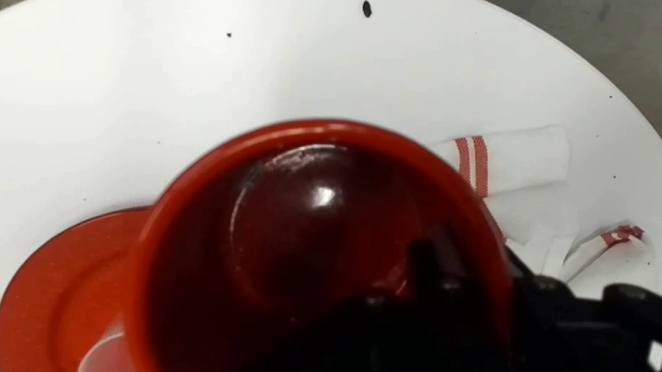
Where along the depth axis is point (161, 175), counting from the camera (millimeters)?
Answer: 417 millimeters
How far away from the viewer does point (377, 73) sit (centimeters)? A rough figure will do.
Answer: 40 centimeters
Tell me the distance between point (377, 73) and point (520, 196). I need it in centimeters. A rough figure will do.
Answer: 15 centimeters
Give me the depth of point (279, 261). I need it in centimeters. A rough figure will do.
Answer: 19 centimeters
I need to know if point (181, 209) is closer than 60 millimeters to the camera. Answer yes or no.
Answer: no
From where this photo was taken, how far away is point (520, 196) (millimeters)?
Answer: 419 millimeters
